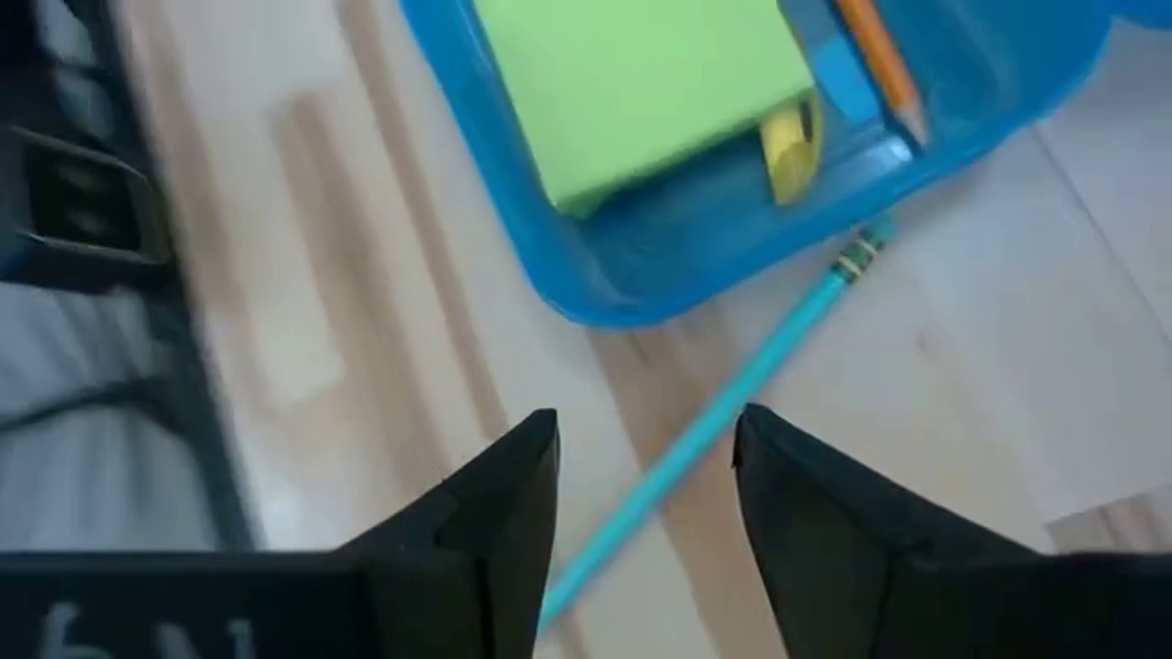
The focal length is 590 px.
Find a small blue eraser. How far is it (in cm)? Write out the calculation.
Position in the image: (839, 74)
Edge pixels: (825, 44), (864, 121)
Size in pixels = √((864 − 825)² + (121 − 44)²) = 86 px
True size ≈ 2.5 cm
Distance from the camera = focal length × true size ÷ size in pixels = 590 × 2.5 ÷ 86 = 17.2 cm
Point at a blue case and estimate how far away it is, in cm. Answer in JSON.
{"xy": [685, 235], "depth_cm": 17.4}
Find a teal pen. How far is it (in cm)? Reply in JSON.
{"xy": [698, 440], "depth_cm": 16.8}
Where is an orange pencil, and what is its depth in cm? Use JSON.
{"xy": [901, 90], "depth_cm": 15.9}
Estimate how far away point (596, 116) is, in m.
0.162
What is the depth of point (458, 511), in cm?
6.5
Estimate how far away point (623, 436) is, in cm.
17.7
